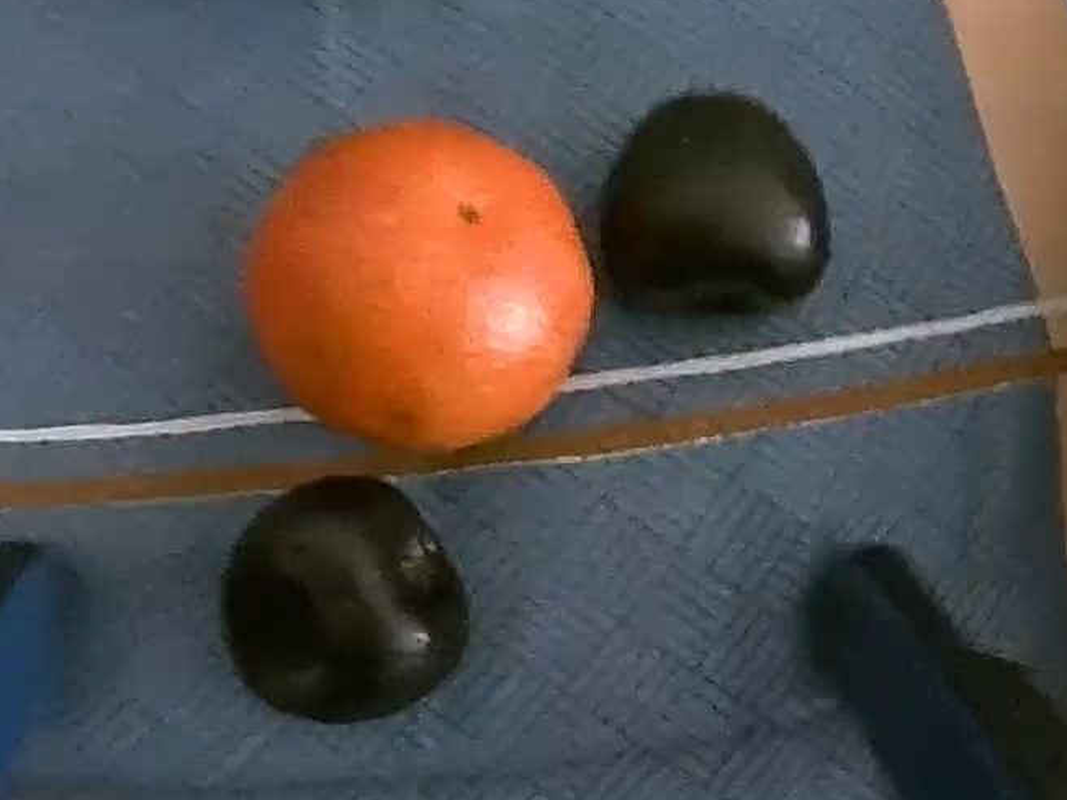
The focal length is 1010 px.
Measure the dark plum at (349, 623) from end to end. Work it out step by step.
True size ≈ 2.6 cm
Opposite edges: (269, 502), (405, 707)
Apparent size = √((405 - 269)² + (707 - 502)²) = 246 px
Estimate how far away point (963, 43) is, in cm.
13.1
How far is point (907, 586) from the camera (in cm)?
9.4
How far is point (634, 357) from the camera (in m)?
0.12
